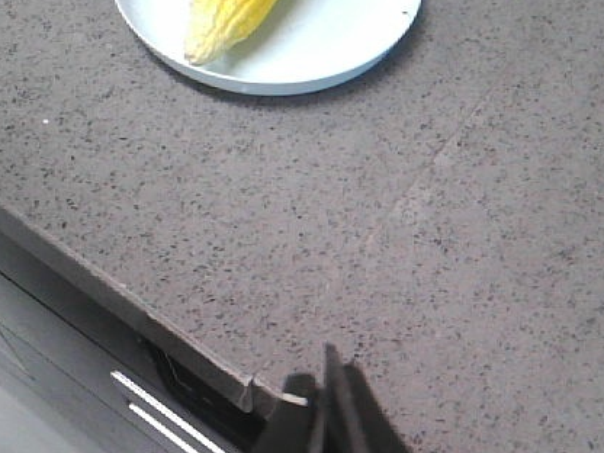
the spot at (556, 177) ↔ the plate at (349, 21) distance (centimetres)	16
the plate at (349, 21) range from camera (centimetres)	43
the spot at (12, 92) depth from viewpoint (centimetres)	39
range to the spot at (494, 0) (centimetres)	46
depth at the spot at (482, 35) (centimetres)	44
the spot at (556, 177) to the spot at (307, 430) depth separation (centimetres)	29
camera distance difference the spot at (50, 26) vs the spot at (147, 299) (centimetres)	9
